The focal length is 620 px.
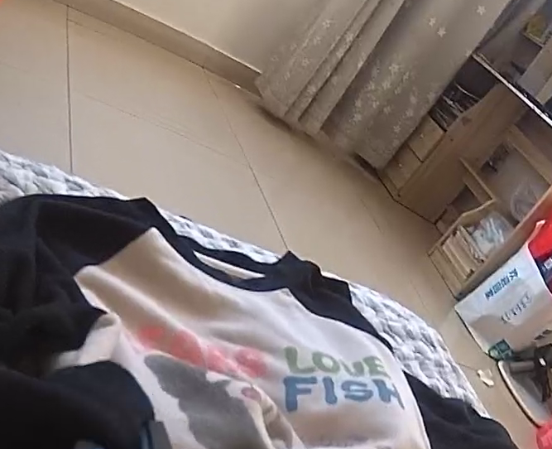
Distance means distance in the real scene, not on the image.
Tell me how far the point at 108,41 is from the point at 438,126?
54.43 inches

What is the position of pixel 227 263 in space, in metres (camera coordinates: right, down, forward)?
(-0.038, 0.030, 0.487)

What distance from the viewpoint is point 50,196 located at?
0.401 meters

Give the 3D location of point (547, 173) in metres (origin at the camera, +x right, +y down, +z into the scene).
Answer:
(1.107, -0.222, 2.324)

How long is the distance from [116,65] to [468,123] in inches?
57.83

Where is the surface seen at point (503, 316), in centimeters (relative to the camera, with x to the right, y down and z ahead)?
(77.7, 28.3, 196.9)

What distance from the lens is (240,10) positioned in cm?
236.1

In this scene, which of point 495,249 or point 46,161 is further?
point 495,249

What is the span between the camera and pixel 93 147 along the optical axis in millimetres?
1399

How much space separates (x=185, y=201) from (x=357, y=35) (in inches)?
46.47

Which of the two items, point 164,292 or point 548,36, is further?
point 548,36

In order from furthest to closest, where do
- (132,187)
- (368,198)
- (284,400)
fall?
(368,198), (132,187), (284,400)

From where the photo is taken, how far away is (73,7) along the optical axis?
211.6cm

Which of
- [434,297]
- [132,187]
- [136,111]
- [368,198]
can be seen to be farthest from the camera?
[368,198]

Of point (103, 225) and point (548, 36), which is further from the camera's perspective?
point (548, 36)

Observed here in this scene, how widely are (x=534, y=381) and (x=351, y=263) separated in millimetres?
809

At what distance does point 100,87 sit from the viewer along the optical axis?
1.702m

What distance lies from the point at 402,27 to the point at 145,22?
3.267ft

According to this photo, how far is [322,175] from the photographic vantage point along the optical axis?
2.270 m

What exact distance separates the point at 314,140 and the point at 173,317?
2206 millimetres

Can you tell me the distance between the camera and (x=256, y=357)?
39.6 centimetres

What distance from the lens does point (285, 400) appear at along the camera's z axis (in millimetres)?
367

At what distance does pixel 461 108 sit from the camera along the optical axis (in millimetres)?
2531
